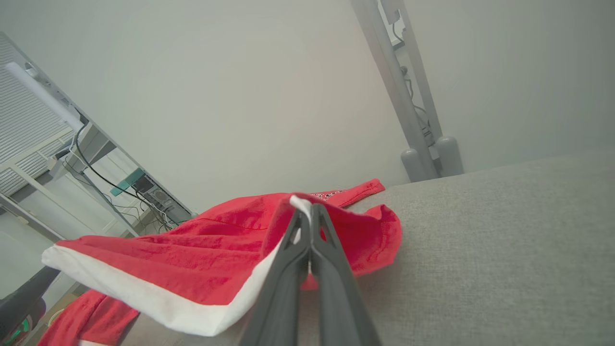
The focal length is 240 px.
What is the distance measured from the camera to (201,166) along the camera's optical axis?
86.5 centimetres

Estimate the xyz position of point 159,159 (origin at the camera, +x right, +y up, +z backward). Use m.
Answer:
(-0.577, 0.047, -0.926)

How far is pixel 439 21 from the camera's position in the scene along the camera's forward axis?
395mm

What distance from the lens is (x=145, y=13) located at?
54.9cm

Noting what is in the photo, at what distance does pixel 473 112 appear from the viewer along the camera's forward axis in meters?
0.469

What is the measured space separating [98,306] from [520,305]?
51.1 centimetres

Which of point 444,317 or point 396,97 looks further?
point 396,97

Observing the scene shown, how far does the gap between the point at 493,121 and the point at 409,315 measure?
47.0 cm

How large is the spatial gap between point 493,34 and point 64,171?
69.99 inches

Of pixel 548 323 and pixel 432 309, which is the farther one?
pixel 432 309

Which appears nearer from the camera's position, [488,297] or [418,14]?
[488,297]

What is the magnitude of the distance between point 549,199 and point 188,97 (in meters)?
0.768

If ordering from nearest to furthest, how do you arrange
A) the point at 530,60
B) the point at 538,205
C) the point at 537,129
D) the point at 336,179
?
the point at 538,205, the point at 530,60, the point at 537,129, the point at 336,179

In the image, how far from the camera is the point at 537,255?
0.516 feet

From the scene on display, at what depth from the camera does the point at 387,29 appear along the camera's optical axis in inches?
16.96

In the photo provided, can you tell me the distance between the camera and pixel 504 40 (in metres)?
0.379

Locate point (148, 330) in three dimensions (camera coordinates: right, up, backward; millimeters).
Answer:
(-217, -219, -317)

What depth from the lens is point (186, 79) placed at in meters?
0.639

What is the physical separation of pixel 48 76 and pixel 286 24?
0.899 m

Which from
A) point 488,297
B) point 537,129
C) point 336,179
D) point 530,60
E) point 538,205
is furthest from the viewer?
point 336,179

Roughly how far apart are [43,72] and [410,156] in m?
1.210

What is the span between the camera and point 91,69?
72.1 centimetres

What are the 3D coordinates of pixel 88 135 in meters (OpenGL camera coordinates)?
(-0.870, 0.144, -0.920)
